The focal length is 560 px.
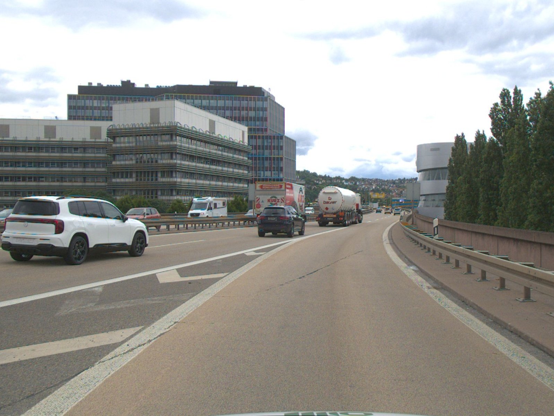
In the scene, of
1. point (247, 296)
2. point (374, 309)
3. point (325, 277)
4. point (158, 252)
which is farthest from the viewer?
point (158, 252)

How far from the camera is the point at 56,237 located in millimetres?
13769

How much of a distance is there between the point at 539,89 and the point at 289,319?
55.2 m

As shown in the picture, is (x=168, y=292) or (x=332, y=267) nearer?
(x=168, y=292)

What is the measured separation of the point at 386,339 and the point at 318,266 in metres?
8.59

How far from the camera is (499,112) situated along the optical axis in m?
74.5

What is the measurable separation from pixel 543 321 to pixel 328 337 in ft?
10.3

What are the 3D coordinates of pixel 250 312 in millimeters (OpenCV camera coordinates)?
(-390, 1501, 8442)

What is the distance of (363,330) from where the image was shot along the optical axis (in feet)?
24.0

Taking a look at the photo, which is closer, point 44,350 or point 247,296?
point 44,350

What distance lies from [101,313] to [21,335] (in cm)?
164

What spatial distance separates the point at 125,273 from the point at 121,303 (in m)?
4.26

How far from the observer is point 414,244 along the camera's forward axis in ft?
75.3

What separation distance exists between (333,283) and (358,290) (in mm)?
1088

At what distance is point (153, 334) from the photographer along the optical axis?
684 cm

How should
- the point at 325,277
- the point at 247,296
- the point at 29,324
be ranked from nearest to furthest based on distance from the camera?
the point at 29,324 < the point at 247,296 < the point at 325,277

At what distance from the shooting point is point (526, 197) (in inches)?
2127

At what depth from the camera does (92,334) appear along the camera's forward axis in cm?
684

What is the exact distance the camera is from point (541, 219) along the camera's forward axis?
46.5 meters

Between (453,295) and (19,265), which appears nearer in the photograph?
(453,295)

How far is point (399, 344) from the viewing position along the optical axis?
21.6ft

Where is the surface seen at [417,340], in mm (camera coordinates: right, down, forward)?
(1742, 1564, 6882)

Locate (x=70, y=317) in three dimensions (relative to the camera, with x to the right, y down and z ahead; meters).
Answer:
(-2.81, 1.42, 7.75)
